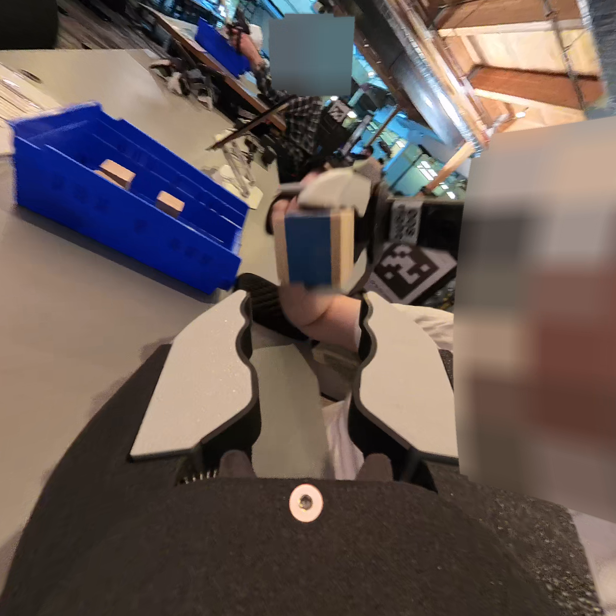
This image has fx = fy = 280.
range to the grey table seen at column 69, row 337: 29.2 cm
larger camera distance the spot at pixel column 35, row 163 or the spot at pixel column 25, row 39: the spot at pixel column 25, row 39
the spot at pixel column 247, row 94 → the blue bin seen at column 123, row 209 length: 161.4 cm
direct distance the spot at pixel column 111, row 83–the grey table seen at column 69, row 337: 96.8 cm
the spot at pixel column 111, row 83 range from camera: 84.6 cm
the blue bin seen at column 123, row 209 depth (from camera): 35.9 cm
viewer distance to the spot at pixel column 201, row 339: 9.4 cm
the spot at pixel column 247, row 94 distance from viewpoint: 155.9 cm
